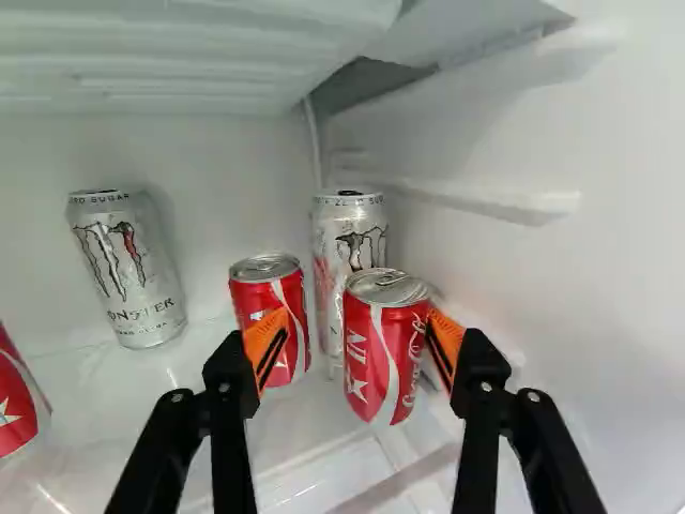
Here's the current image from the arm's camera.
If a vertical line is drawn on the image halfway between the red can at column 383, row 300 and the tall silver can at column 115, row 222, is the tall silver can at column 115, row 222 to its right or left? left
If someone meant to list the red can at column 383, row 300 and the tall silver can at column 115, row 222 from left to right but mistakenly went right to left, which would they name first, the red can at column 383, row 300 or the tall silver can at column 115, row 222? the red can
Does a band rising from the image's bottom edge touch the red can at column 383, row 300 before it touches the tall silver can at column 115, row 222? yes
